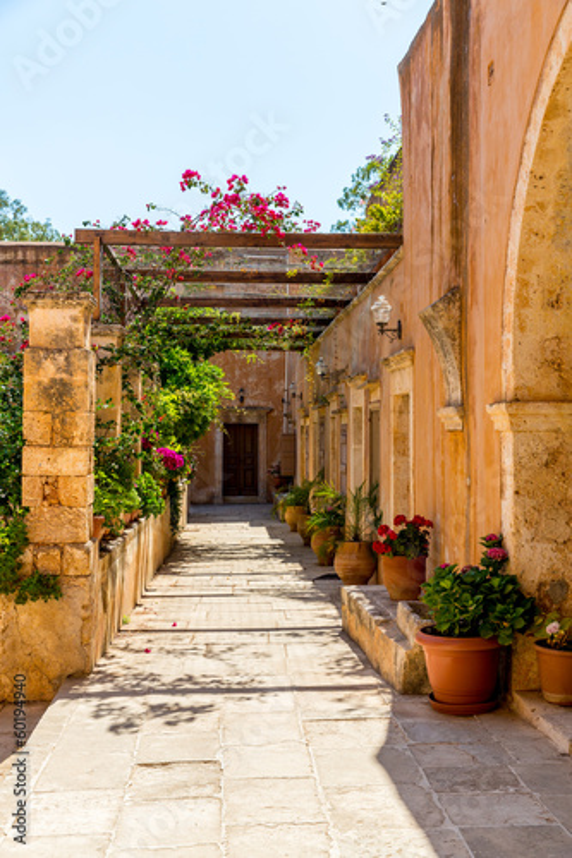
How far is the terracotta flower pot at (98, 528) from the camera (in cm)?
605.5
